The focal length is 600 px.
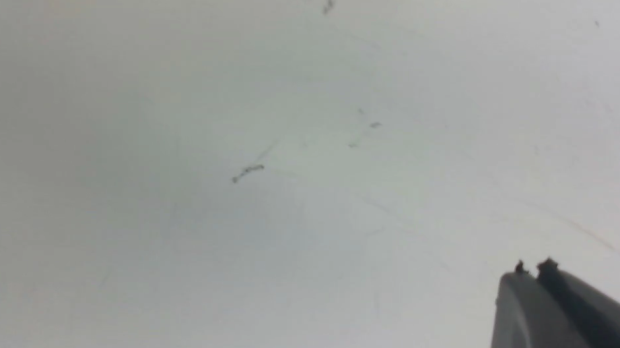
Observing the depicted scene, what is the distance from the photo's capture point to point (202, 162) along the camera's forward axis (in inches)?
10.66

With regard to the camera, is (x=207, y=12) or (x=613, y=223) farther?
(x=207, y=12)

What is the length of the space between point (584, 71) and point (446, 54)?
0.171 ft

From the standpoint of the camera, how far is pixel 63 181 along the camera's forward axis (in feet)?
0.947

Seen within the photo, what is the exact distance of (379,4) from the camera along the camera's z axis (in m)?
0.262

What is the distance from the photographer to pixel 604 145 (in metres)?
0.229

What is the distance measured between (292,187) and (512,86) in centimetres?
9.8

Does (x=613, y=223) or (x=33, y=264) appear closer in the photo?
(x=613, y=223)

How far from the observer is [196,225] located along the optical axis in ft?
0.872

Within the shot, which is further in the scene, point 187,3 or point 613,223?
point 187,3

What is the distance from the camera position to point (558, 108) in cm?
23.5

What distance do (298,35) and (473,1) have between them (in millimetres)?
76

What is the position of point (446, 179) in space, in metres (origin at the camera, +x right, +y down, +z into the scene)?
(0.054, 0.002, 0.241)

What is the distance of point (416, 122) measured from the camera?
249 mm

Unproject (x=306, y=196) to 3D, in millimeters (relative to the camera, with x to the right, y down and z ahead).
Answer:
(-2, 10, 255)

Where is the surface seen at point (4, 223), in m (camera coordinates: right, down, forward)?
(-0.151, 0.025, 0.293)

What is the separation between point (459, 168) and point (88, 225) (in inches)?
6.72

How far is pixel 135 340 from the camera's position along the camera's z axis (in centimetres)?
26.3

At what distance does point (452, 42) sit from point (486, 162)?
0.053 m

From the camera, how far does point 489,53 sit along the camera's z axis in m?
0.246

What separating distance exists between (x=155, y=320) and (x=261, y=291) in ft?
0.166
